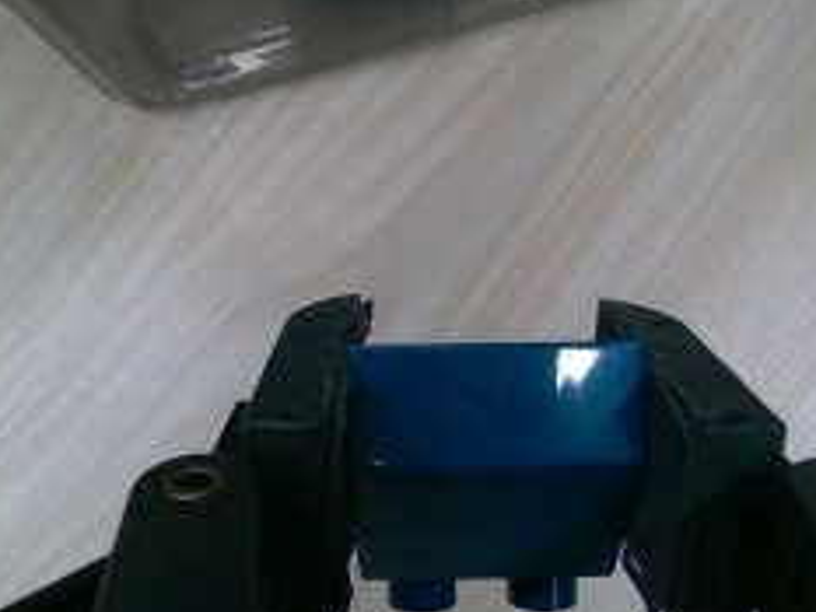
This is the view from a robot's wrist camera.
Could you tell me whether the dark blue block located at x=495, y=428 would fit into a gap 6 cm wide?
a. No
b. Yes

b. Yes

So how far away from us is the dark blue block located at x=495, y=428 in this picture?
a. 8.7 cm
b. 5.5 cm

a. 8.7 cm

